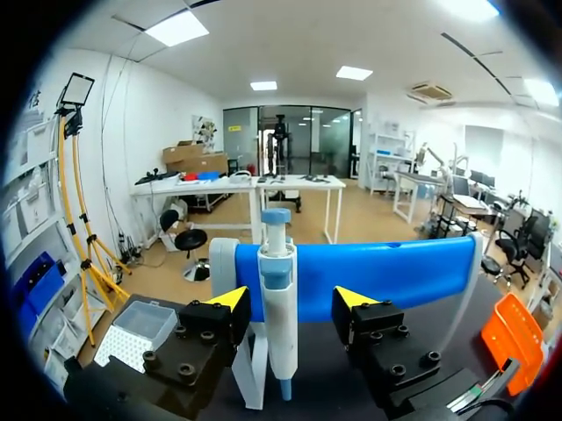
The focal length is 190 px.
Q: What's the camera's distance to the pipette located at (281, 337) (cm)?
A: 10.9
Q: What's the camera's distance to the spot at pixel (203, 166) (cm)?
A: 261.2
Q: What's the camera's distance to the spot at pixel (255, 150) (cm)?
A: 534.8
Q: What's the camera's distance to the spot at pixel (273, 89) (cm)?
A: 382.6
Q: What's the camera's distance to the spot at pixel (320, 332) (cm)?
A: 32.8
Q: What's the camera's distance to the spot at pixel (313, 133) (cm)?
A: 515.4
